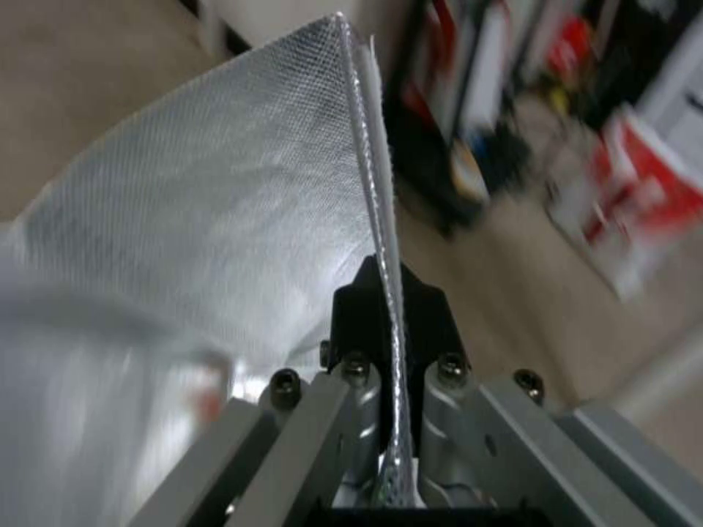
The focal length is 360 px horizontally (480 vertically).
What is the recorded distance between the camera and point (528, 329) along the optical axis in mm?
785

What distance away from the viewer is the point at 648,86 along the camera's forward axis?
1.98 metres

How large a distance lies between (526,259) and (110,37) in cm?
116.2

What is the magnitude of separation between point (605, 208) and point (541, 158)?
16.03 inches

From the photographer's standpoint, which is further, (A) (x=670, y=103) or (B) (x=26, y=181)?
(A) (x=670, y=103)

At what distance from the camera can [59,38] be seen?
2.669 feet

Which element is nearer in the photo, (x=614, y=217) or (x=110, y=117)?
(x=110, y=117)

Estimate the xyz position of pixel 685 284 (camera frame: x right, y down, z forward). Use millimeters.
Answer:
(1161, 46, 1210)

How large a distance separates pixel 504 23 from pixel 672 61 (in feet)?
5.72

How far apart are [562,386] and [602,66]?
204.2 cm

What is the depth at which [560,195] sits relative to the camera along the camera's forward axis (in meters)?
1.12

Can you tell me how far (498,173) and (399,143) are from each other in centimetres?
30.9

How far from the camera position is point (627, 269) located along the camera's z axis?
0.99 m

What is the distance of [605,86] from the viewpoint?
6.883 ft

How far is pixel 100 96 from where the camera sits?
0.75 meters

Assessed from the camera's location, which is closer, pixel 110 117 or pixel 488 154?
pixel 110 117

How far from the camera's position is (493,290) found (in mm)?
820

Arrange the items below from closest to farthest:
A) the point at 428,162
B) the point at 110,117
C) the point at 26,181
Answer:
the point at 26,181 → the point at 110,117 → the point at 428,162

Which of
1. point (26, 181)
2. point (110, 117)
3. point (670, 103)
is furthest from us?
point (670, 103)

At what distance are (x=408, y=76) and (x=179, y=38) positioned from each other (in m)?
0.66

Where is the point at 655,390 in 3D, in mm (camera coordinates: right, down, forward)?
(480, 147, 550)

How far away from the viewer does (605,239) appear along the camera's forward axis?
1014 millimetres

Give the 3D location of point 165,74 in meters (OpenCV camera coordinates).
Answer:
(-0.463, -0.360, 0.875)
